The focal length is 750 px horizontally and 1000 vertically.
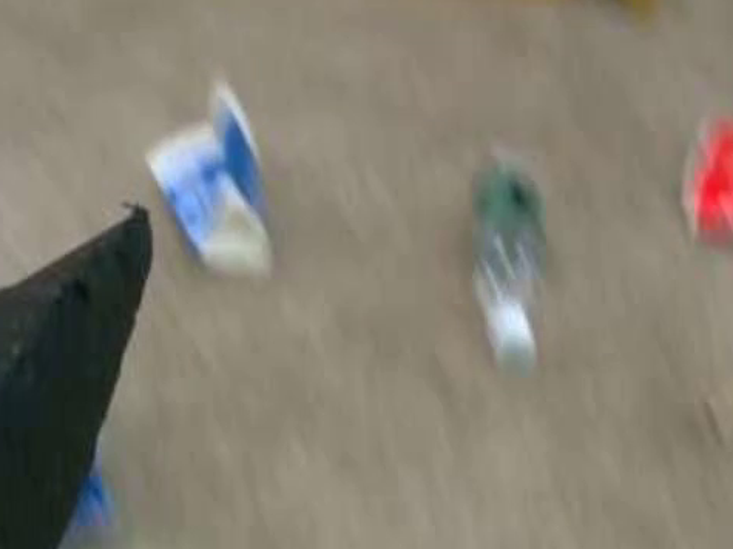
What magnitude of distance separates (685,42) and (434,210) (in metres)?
0.523

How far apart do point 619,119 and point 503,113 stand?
0.141 metres

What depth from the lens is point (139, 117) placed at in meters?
0.711

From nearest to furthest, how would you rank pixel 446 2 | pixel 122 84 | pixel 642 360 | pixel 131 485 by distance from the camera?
pixel 131 485
pixel 642 360
pixel 122 84
pixel 446 2

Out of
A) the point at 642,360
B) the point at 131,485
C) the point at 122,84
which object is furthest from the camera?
the point at 122,84

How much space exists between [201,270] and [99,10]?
358 mm

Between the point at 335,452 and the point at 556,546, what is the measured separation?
15.2 cm

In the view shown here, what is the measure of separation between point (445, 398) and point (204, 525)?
18.3 cm

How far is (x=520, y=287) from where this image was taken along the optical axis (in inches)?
23.39

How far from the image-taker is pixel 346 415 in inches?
20.66

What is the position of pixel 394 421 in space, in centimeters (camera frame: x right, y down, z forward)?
(2.0, 7.8, 52.6)

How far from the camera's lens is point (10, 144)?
0.662 m

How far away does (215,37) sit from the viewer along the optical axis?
2.704 feet

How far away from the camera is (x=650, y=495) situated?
514 mm

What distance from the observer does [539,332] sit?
600 millimetres

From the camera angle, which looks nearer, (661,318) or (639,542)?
(639,542)

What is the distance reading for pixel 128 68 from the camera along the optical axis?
0.761 m

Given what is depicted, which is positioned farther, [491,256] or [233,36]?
[233,36]

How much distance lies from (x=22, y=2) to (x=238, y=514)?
565 mm

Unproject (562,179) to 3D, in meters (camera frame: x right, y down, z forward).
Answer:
(0.199, -0.072, 0.740)

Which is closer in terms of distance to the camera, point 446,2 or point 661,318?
point 661,318

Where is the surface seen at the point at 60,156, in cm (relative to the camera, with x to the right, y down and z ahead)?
(-26.7, -7.8, 65.9)

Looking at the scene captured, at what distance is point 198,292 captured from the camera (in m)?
0.578
